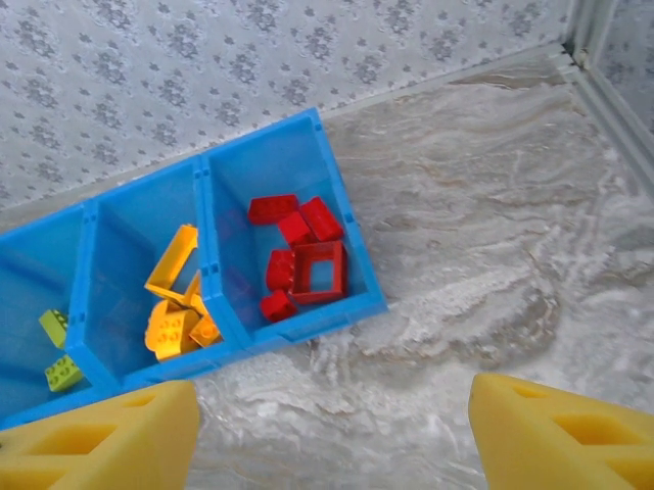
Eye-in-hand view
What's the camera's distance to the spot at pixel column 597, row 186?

44.7 centimetres

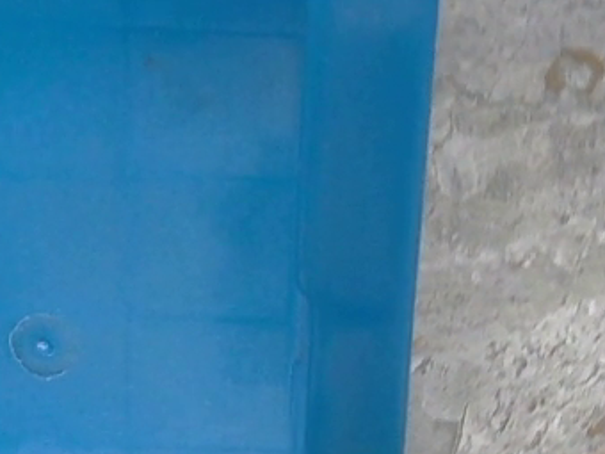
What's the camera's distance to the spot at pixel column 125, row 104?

16.5 centimetres

